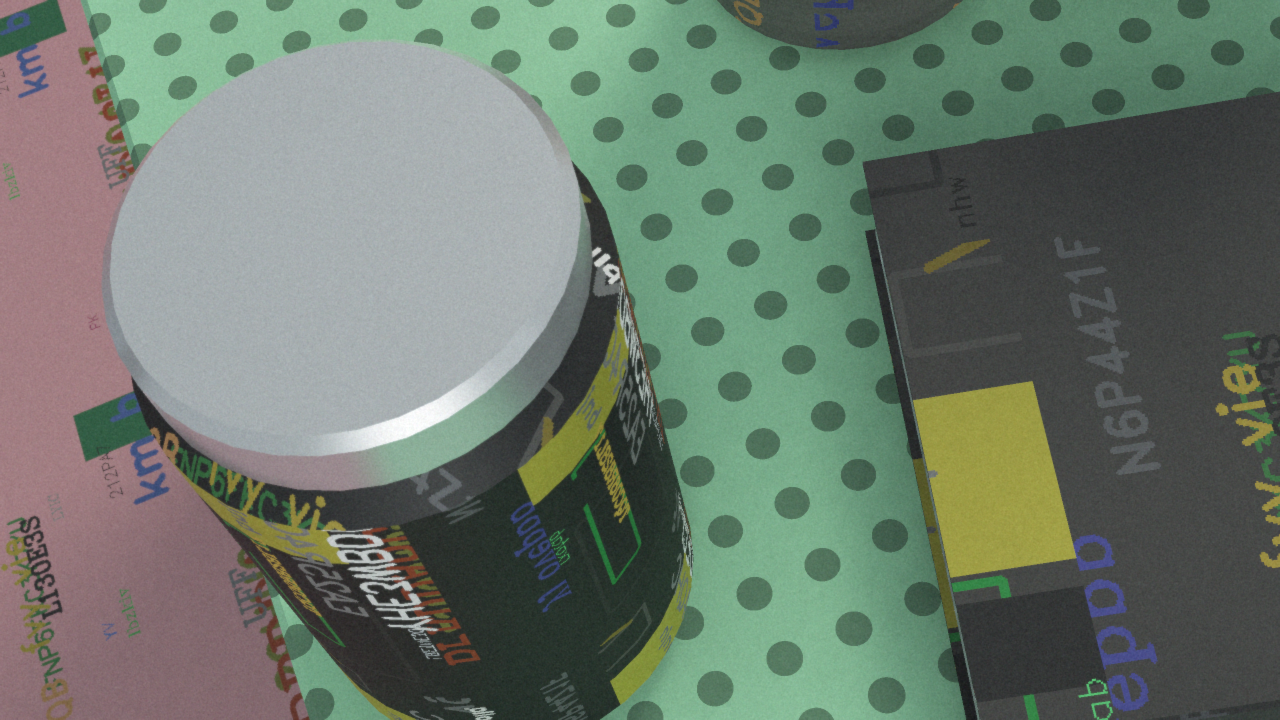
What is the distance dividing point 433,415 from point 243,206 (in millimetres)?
45

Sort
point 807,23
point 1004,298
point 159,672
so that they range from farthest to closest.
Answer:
point 159,672
point 807,23
point 1004,298

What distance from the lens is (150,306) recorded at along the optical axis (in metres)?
0.256

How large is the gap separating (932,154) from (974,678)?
110 millimetres

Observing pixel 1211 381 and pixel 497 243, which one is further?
pixel 1211 381

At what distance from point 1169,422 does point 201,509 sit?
0.975m

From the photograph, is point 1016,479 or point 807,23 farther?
point 807,23

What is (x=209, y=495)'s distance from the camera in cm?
26.5

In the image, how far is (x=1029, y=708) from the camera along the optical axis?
0.319 meters

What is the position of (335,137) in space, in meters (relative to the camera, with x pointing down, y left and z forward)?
(-0.032, 0.044, 0.265)

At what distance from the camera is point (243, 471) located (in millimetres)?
254

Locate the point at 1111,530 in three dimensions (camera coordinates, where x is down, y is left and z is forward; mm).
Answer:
(31, -85, 332)

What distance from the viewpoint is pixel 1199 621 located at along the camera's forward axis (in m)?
0.323

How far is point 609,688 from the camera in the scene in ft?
1.119

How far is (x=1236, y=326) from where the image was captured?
0.348m

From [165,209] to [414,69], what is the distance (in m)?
0.041

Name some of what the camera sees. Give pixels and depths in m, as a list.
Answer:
- jar (408, 379): 0.245 m

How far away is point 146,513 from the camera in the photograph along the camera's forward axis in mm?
1235
